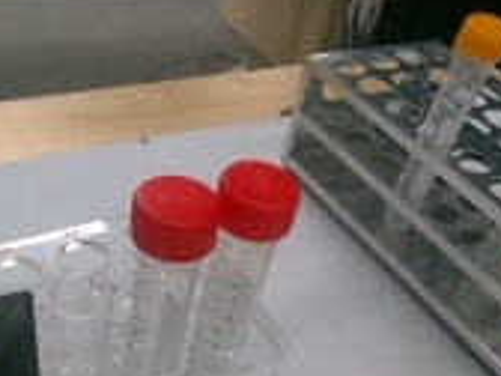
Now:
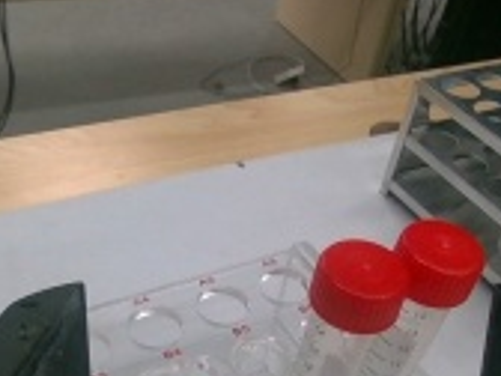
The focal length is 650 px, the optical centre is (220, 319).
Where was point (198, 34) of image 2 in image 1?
[143, 30]
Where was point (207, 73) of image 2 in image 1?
[151, 69]
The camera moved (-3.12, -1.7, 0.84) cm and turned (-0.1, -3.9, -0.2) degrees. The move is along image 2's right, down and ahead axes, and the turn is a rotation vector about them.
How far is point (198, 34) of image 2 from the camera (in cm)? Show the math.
In image 1: (143, 30)
Lens distortion: small
Without the rotation = (143, 30) rotated by (0.1, 3.9, 0.2) degrees = (189, 30)
Shift in x = 189 - 198 = -9 px, too small to triangulate
Estimated depth ≈ 215.5 cm
